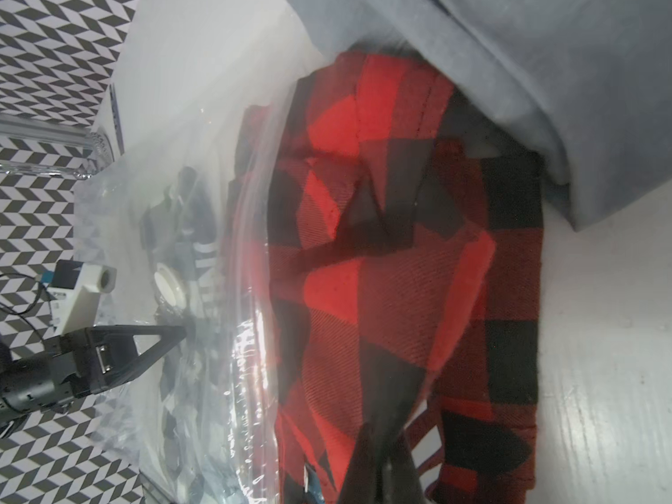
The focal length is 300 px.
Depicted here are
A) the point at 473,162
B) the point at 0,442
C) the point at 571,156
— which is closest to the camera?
the point at 571,156

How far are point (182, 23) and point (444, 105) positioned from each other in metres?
0.34

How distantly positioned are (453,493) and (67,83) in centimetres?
75.3

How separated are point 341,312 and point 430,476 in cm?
8.5

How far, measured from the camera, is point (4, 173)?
22.69 inches

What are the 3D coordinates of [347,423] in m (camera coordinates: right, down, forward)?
(0.004, 0.054, 0.100)

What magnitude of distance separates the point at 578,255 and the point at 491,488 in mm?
101

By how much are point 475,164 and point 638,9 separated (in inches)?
2.23

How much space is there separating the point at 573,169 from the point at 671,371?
78 millimetres

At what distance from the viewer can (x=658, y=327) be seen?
105 mm

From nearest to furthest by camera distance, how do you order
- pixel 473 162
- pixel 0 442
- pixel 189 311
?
pixel 473 162 < pixel 189 311 < pixel 0 442

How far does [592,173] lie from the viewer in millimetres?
99

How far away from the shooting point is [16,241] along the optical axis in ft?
1.94

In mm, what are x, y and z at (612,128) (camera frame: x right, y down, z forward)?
(89, -37, 94)

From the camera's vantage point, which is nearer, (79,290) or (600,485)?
(600,485)

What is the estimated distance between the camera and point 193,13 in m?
0.31

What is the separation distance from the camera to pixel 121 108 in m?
0.47

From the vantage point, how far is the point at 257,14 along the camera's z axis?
0.784 ft

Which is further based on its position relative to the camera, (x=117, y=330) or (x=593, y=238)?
(x=117, y=330)

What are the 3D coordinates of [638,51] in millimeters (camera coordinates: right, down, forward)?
(89, -55, 87)

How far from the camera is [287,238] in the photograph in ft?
0.49

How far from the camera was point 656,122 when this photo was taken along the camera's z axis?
91 millimetres

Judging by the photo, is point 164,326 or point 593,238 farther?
point 164,326
